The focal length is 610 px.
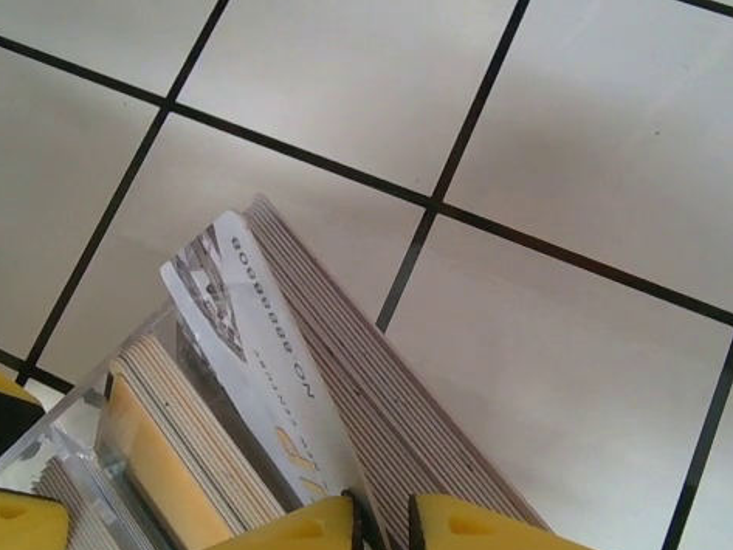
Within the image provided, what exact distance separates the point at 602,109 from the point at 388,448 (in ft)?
0.485

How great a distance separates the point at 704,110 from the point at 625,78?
0.027 m

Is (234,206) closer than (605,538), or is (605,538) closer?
(605,538)

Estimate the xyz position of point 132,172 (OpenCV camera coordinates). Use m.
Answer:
(-0.080, -0.035, 0.211)

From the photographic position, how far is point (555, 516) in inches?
6.70

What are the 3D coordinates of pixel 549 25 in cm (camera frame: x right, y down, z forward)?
(6.2, -8.4, 20.9)

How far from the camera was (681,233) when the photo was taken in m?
0.187

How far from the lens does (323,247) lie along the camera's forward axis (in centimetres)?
19.7

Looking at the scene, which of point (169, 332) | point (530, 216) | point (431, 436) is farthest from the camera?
point (530, 216)

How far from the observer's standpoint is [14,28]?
230 mm

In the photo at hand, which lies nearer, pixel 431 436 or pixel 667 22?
pixel 431 436

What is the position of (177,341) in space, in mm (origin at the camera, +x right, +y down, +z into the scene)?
(-40, 14, 129)

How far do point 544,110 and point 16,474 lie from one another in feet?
0.596

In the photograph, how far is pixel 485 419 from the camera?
0.587 ft

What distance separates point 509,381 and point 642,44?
0.121 meters

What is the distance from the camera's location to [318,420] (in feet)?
0.332

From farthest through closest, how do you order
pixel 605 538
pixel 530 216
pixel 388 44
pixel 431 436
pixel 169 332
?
1. pixel 388 44
2. pixel 530 216
3. pixel 605 538
4. pixel 169 332
5. pixel 431 436

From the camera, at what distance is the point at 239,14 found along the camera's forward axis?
0.728 feet

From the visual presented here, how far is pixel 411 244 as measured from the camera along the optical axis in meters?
0.195

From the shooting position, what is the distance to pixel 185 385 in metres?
0.126

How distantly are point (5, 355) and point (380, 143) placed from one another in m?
0.141

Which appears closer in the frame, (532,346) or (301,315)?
(301,315)

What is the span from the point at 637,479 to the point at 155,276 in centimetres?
16.0
